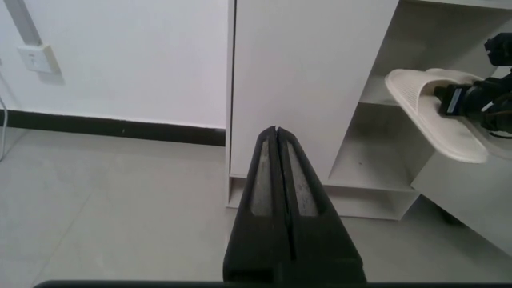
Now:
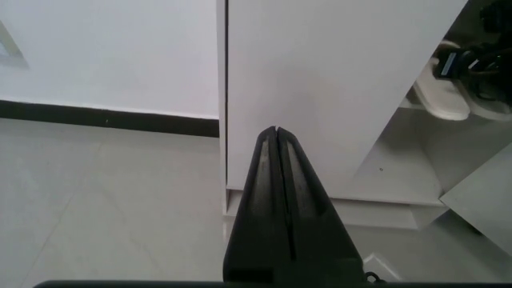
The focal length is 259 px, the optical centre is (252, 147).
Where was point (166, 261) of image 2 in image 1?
[176, 243]
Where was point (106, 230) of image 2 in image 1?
[124, 219]
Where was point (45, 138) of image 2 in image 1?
[69, 145]
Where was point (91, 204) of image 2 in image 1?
[110, 198]
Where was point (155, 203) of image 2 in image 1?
[167, 197]
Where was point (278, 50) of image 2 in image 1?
[271, 55]
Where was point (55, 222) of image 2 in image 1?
[79, 213]
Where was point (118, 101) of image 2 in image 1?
[136, 112]
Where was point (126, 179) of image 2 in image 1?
[140, 178]
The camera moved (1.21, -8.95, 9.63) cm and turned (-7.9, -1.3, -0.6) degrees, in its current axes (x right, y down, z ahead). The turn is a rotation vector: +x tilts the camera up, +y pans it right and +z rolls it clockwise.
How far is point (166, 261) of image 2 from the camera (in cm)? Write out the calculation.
In image 1: (176, 243)
Lens distortion: small
With the camera's turn undone = (176, 243) rotated by (7.9, 1.3, 0.6) degrees = (184, 203)
Parallax in y = 203 − 261 = -58 px
Pixels from centre = 203 − 147 = 56 px
Depth = (focal length × move down − pixels from centre × move ahead) ÷ parallax = (259 × (-8.95) − 56 × 9.63) ÷ (-58) = (-2318.05 − 539.28) ÷ (-58) = -2857.33 ÷ (-58) = 49.3 cm
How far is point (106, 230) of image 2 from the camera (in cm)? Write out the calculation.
In image 1: (124, 219)
Lens distortion: small
With the camera's turn undone = (124, 219) rotated by (7.9, 1.3, 0.6) degrees = (134, 180)
Parallax in y = 180 − 230 = -50 px
Pixels from centre = 180 − 147 = 33 px
Depth = (focal length × move down − pixels from centre × move ahead) ÷ parallax = (259 × (-8.95) − 33 × 9.63) ÷ (-50) = (-2318.05 − 317.79) ÷ (-50) = -2635.84 ÷ (-50) = 52.7 cm
